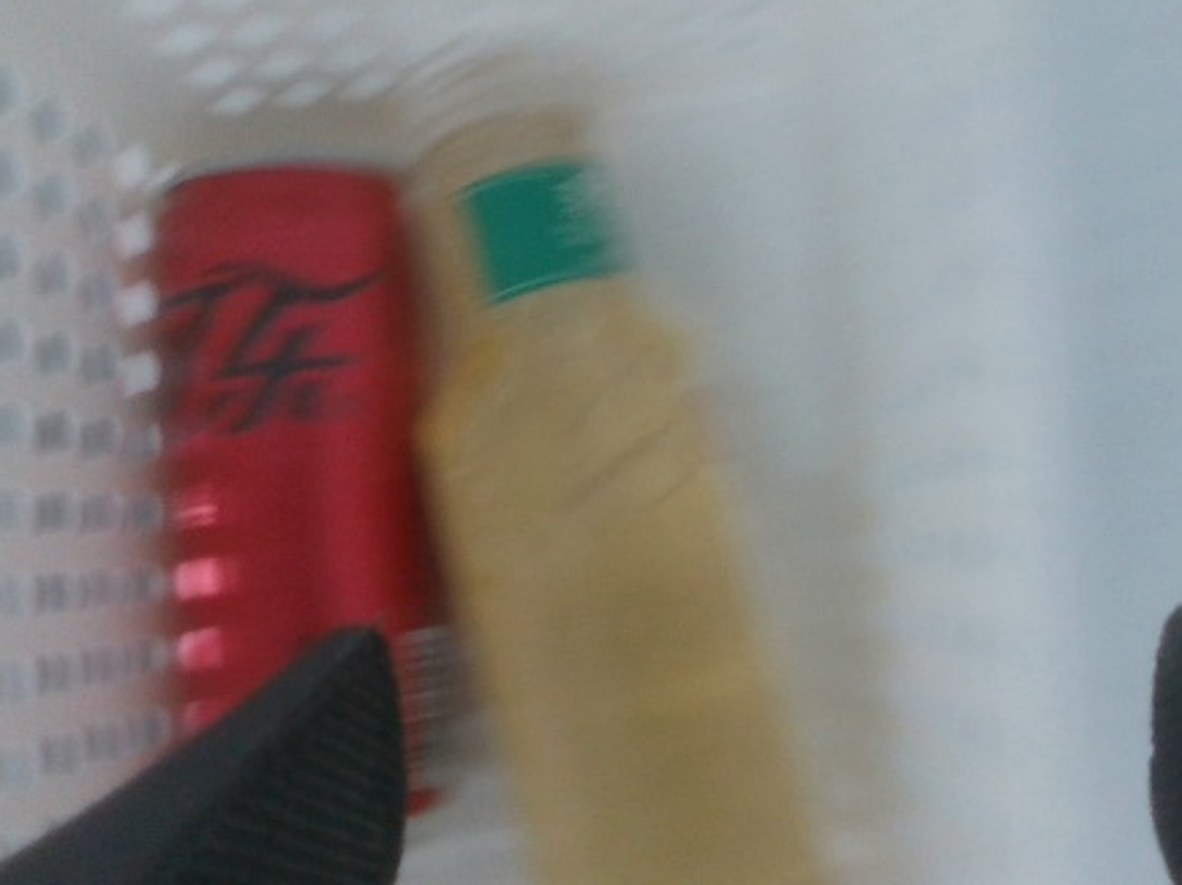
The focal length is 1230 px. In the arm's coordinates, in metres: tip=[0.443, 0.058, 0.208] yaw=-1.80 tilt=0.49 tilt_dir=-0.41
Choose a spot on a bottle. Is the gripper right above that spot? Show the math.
Bottle: at (633, 706)
Going straight down, the gripper lands at: (702, 628)
Offset right in the picture ≈ -0.013 m
Offset up in the picture ≈ -0.014 m
Picture right, in the arm's axes = (cos(yaw), sin(yaw)) = (cos(-1.80), sin(-1.80)) = (-0.227, -0.974)
Picture up, in the arm's axes = (-sin(yaw), cos(yaw)) = (0.974, -0.227)
Move = offset right × picture right + offset up × picture up = -0.013 × (-0.227, -0.974) + (-0.014) × (0.974, -0.227) = (-0.011, 0.016) m
New position = tip + move = (0.443, 0.058) + (-0.011, 0.016) = (0.432, 0.074) m
Length of the move = √((-0.011)² + 0.016²) = 0.019 m
Lined up (within 0.02 m)? 0.019 < 0.02, so yes
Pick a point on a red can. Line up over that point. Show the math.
Red can: at (287, 317)
Going straight down, the gripper lands at: (702, 628)
Offset right in the picture ≈ -0.083 m
Offset up in the picture ≈ 0.066 m
Picture right, in the arm's axes = (cos(yaw), sin(yaw)) = (cos(-1.80), sin(-1.80)) = (-0.227, -0.974)
Picture up, in the arm's axes = (-sin(yaw), cos(yaw)) = (0.974, -0.227)
Move = offset right × picture right + offset up × picture up = -0.083 × (-0.227, -0.974) + 0.066 × (0.974, -0.227) = (0.083, 0.066) m
New position = tip + move = (0.443, 0.058) + (0.083, 0.066) = (0.526, 0.124) m
Length of the move = √(0.083² + 0.066²) = 0.106 m
Lined up already (within 0.02 m)? 0.106 ≥ 0.02, so no
